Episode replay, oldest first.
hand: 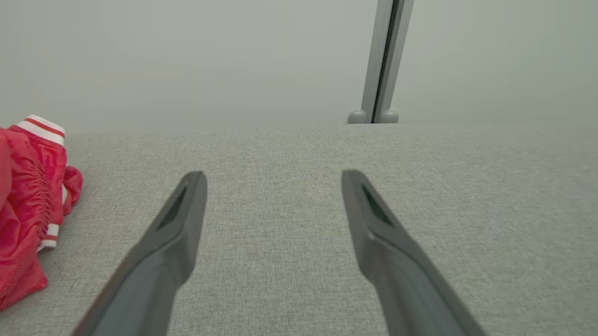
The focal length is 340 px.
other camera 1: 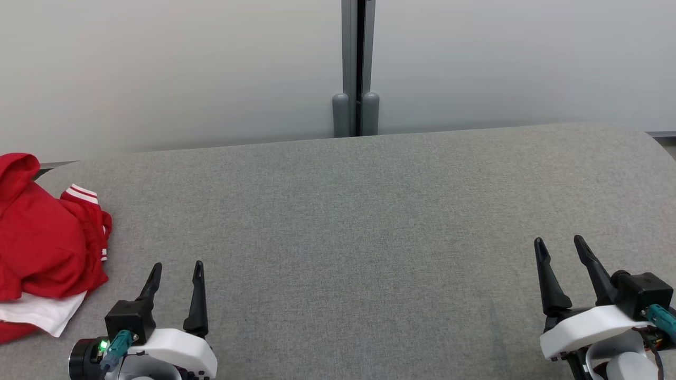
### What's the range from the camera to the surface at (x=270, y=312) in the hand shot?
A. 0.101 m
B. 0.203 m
B.

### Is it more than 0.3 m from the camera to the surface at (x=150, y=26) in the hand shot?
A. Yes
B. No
A.

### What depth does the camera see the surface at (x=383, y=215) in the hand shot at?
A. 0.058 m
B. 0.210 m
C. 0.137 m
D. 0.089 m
D.

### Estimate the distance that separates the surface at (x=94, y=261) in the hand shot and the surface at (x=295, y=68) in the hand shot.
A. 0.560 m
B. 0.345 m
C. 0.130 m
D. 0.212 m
A.

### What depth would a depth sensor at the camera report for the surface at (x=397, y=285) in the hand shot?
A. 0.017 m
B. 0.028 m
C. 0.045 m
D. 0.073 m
D.

